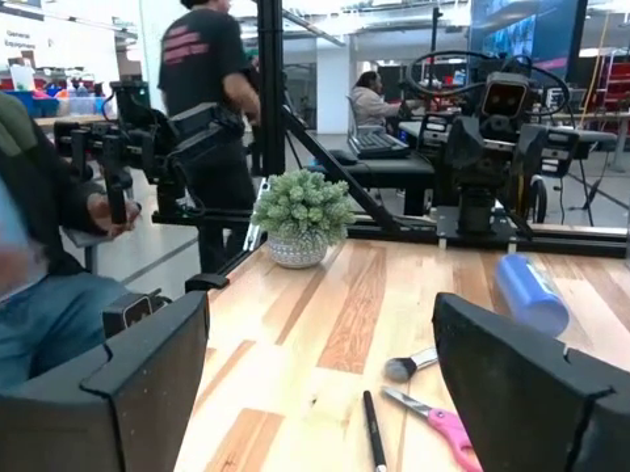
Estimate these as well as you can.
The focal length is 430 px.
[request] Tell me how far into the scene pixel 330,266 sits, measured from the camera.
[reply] around 0.660 m
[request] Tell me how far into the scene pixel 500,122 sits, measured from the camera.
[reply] around 0.557 m
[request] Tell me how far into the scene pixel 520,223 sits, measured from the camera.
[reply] around 0.756 m
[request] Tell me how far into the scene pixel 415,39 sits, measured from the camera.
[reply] around 4.435 m
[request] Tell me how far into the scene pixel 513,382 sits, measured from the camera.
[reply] around 0.077 m
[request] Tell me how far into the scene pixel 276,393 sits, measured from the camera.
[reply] around 0.380 m
